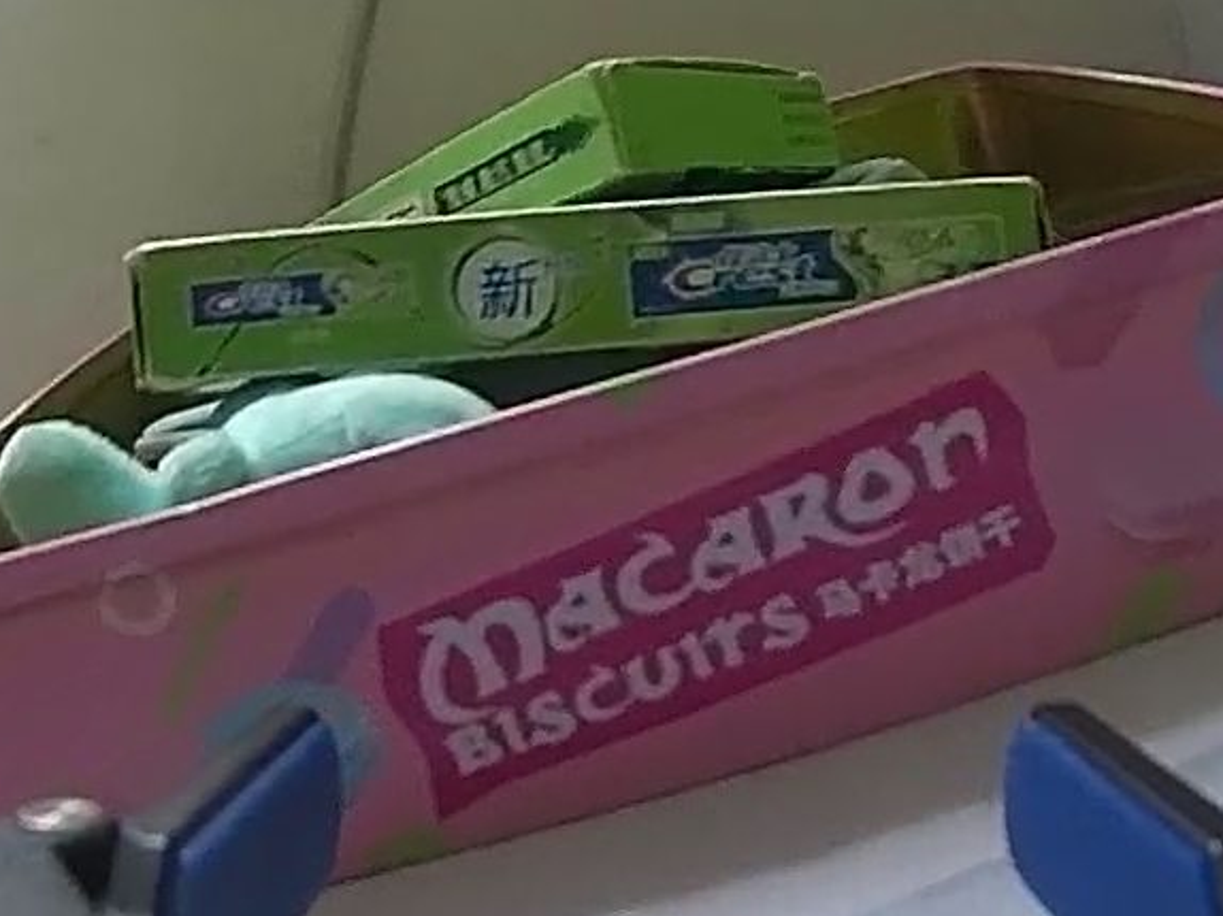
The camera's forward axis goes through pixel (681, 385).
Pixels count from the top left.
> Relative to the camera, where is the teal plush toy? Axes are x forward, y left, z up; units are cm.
[28.7, 12.0, -1.9]
